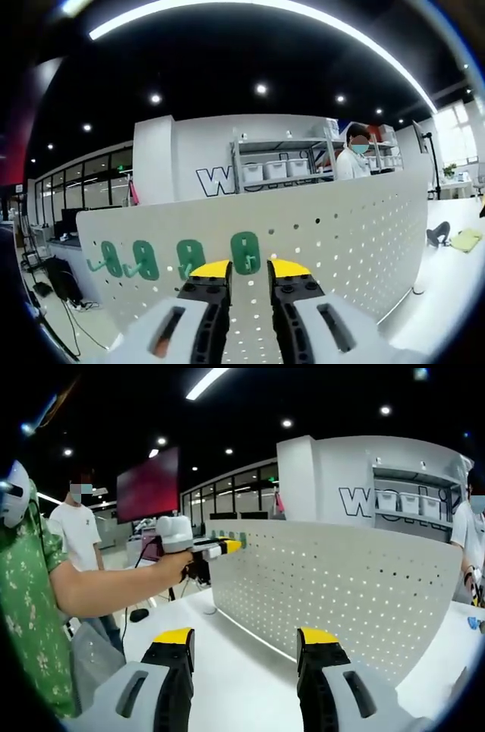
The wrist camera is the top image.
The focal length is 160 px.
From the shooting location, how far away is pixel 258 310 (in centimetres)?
13.8

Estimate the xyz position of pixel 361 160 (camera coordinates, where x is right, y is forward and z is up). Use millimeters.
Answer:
(1073, 1200, 234)

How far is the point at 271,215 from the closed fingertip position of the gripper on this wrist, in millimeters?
40

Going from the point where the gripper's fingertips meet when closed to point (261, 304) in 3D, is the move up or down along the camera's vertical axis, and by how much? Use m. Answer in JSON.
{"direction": "down", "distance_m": 0.079}

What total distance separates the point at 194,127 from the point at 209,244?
9.211 ft

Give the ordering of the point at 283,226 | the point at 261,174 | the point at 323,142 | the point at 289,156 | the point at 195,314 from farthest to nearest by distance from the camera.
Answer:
the point at 289,156 → the point at 323,142 → the point at 261,174 → the point at 283,226 → the point at 195,314

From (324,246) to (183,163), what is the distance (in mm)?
2635

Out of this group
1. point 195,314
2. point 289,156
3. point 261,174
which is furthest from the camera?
point 289,156

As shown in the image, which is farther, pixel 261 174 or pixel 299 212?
pixel 261 174

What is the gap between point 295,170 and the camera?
215.3 centimetres

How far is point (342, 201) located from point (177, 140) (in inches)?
110.27

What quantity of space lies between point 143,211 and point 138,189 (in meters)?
2.507

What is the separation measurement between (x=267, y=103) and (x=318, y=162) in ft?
4.909

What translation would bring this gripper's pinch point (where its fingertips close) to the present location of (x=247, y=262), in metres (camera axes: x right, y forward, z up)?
(0.003, 0.014, -0.022)

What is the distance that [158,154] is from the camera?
2.172 m

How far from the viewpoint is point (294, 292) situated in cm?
6.5

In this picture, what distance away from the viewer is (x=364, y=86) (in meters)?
2.151

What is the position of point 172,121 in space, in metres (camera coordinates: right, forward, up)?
(-1.252, 2.339, 1.087)

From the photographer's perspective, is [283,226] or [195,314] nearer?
[195,314]

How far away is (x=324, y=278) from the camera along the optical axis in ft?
0.494

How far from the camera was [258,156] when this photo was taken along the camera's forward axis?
2.702 meters

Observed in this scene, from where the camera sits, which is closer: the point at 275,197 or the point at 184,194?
the point at 275,197

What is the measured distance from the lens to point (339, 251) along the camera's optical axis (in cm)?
15.6

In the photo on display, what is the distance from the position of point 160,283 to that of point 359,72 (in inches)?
137.14

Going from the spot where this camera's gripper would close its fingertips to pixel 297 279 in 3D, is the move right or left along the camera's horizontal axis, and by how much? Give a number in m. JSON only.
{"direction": "right", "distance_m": 0.032}

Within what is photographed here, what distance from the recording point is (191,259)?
0.435 ft

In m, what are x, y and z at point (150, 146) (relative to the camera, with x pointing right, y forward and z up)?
(-1.527, 2.158, 0.626)
